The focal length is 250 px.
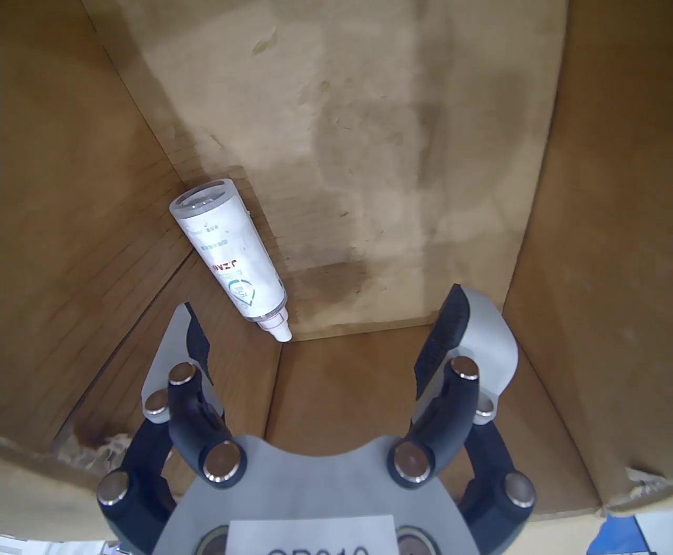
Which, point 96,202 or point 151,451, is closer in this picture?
point 151,451

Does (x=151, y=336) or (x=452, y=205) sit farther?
(x=452, y=205)

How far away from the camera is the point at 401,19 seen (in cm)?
11.0

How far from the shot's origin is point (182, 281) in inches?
6.17

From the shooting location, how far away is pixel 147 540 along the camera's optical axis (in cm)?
5.7

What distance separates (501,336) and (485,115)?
12.4 centimetres

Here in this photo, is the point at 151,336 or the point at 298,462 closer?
the point at 298,462

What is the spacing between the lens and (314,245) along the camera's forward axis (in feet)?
0.650

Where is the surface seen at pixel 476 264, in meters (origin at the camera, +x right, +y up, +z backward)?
(0.120, 0.009, -0.201)

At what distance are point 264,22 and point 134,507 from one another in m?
0.189

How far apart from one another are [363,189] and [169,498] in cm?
16.9

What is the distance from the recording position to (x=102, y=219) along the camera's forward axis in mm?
114

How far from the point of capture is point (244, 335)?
0.212m

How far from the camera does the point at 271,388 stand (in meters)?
0.239

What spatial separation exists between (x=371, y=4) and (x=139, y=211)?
15.5cm

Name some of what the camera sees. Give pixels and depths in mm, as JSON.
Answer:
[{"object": "white bottle", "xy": [231, 257], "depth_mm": 164}, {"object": "cardboard box", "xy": [79, 183], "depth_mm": 104}]

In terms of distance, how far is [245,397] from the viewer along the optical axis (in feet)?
0.665

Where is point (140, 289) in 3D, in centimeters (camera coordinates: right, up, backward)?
(-9.6, -0.7, -12.9)
